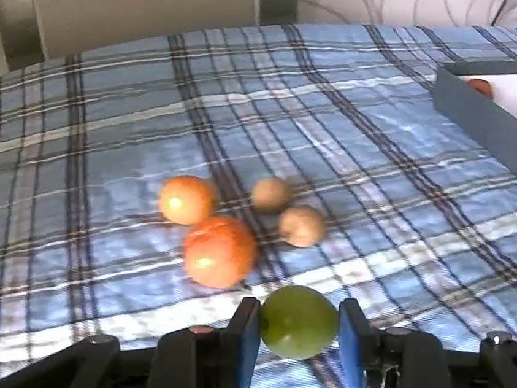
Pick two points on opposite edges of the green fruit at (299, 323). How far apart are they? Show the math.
Actual span ~ 2.4 cm
Edge pixels: (299, 285), (299, 358)
Span in pixels = 358 - 285 = 73 px
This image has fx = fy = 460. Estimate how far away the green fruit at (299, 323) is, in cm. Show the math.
Depth = focal length * actual span / span in pixels = 460 * 2.4 / 73 = 15.1 cm
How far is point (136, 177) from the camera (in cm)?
31.5
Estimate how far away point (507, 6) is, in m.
0.756
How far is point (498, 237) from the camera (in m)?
0.277
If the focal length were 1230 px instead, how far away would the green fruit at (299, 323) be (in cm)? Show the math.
Depth = focal length * actual span / span in pixels = 1230 * 2.4 / 73 = 40.4 cm
